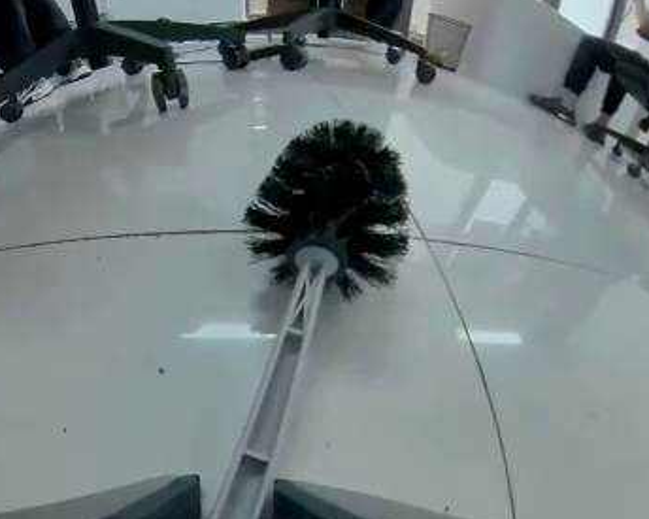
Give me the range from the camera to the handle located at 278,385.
Approx. 10.9 cm
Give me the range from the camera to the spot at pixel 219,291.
Approx. 14.1 cm
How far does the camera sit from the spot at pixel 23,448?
Approx. 5.7 cm
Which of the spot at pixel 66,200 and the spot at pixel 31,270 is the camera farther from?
The spot at pixel 66,200
